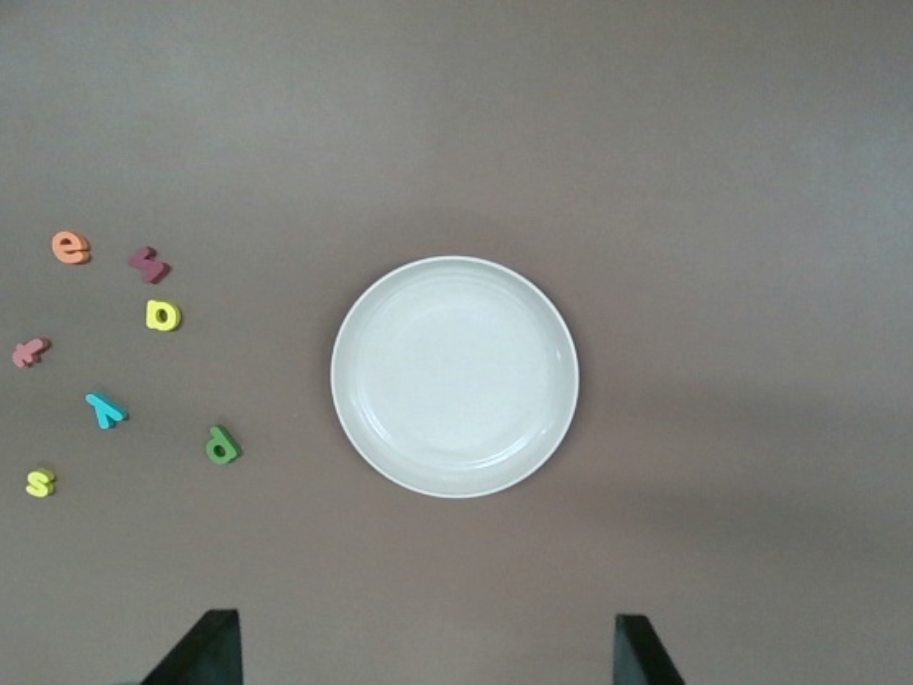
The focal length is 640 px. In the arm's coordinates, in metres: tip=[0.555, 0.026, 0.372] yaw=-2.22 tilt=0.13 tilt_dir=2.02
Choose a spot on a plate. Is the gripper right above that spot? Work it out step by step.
Plate: at (455, 357)
Going straight down, the gripper lands at: (484, 365)
Offset right in the picture ≈ -0.024 m
Offset up in the picture ≈ 0.007 m
Picture right, in the arm's axes = (cos(yaw), sin(yaw)) = (cos(-2.22), sin(-2.22)) = (-0.605, -0.797)
Picture up, in the arm's axes = (-sin(yaw), cos(yaw)) = (0.797, -0.605)
Move = offset right · picture right + offset up · picture up = -0.024 · (-0.605, -0.797) + 0.007 · (0.797, -0.605) = (0.020, 0.015) m
Target = tip + move = (0.555, 0.026) + (0.020, 0.015) = (0.575, 0.041) m
Length of the move = √(0.020² + 0.015²) = 0.025 m
Lined up (within 0.02 m)? 0.025 ≥ 0.02, so no
